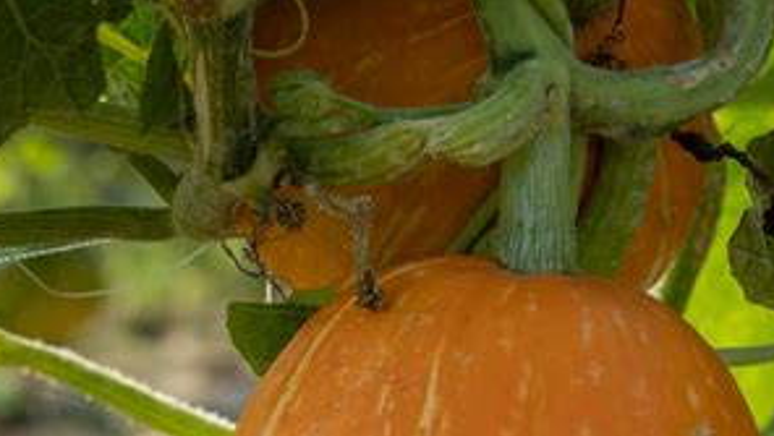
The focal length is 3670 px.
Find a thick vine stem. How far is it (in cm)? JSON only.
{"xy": [424, 134], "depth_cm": 109.7}
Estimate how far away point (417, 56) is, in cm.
119.8
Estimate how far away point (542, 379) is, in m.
1.088
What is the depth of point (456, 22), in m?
1.199
